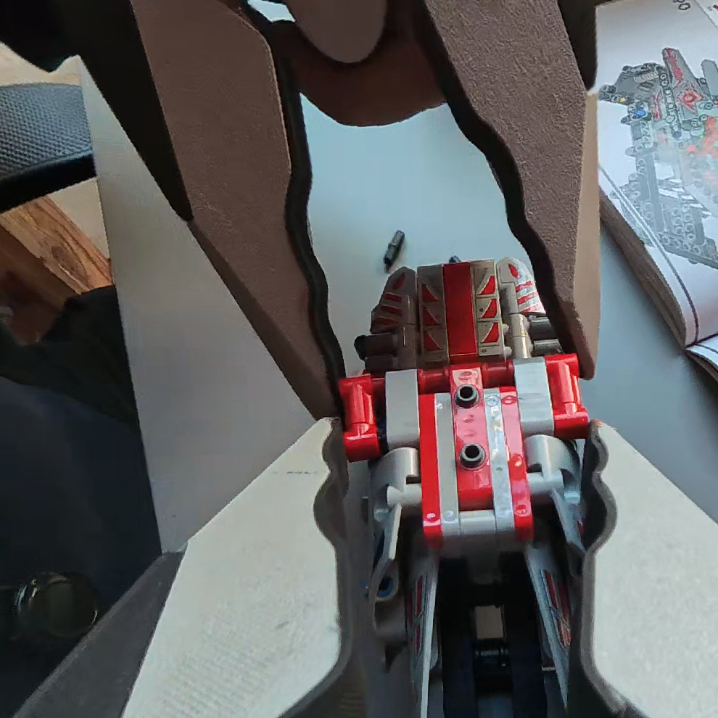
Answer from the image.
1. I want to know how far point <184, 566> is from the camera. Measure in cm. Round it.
9 centimetres
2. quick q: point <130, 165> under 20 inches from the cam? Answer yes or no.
Yes
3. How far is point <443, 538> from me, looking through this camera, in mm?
122 millimetres
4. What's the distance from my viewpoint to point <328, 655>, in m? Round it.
0.07 metres
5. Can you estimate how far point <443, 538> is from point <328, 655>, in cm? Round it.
6 centimetres
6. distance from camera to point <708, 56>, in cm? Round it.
29 centimetres
